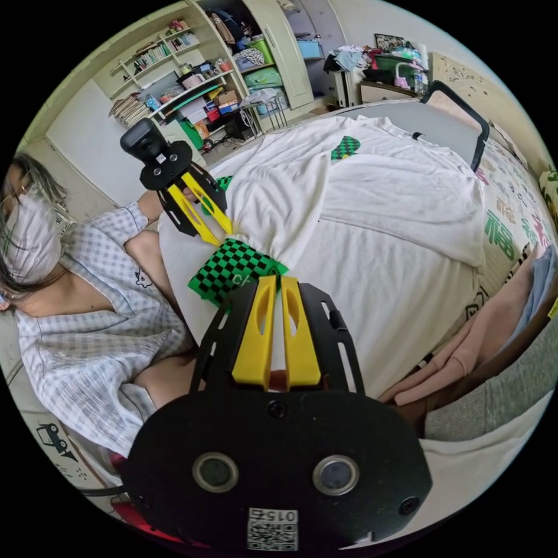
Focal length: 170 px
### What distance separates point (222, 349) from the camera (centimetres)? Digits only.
6.8

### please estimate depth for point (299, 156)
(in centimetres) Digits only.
29.0

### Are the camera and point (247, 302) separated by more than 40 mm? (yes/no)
Yes.

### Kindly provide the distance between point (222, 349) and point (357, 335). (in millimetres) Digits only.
134

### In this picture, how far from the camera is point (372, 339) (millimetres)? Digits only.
146

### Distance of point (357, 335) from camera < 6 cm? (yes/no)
No.

